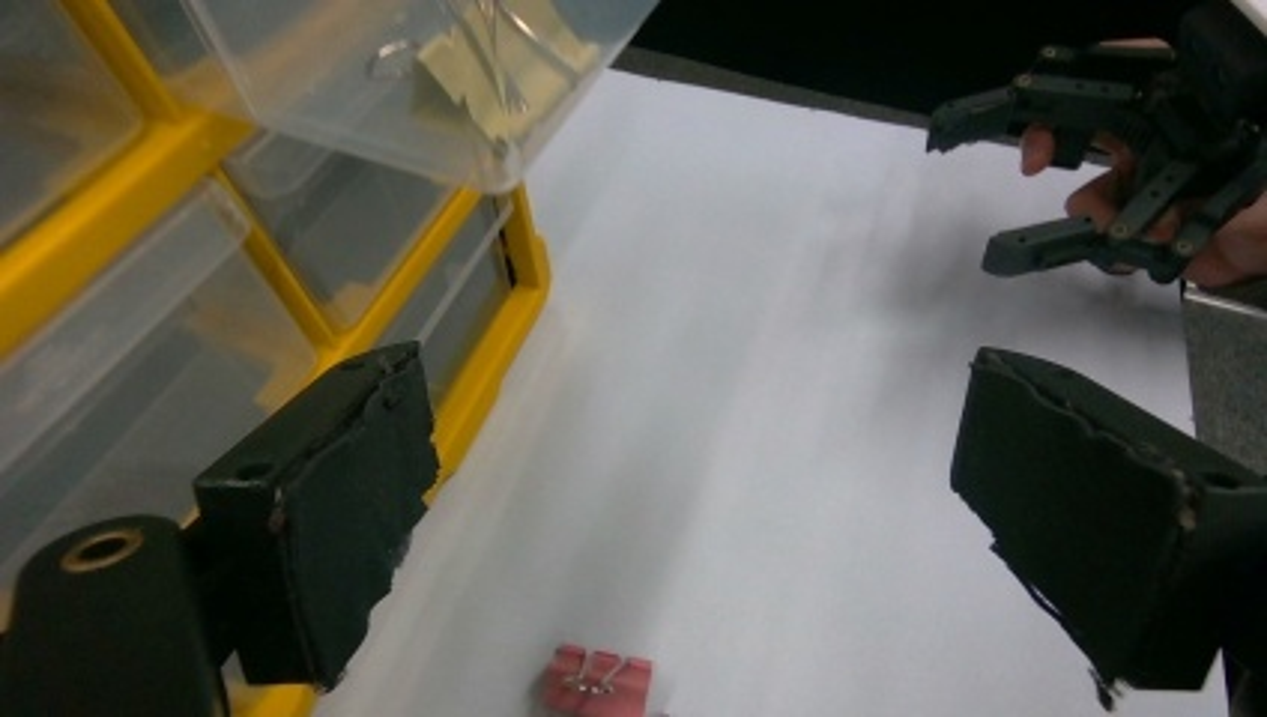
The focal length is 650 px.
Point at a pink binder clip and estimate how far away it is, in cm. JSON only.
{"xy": [596, 679], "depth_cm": 26.7}
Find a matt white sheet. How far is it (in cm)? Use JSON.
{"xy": [700, 515], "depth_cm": 32.3}
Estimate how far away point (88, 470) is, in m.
0.164
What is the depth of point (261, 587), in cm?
6.4
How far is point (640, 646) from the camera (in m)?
0.289
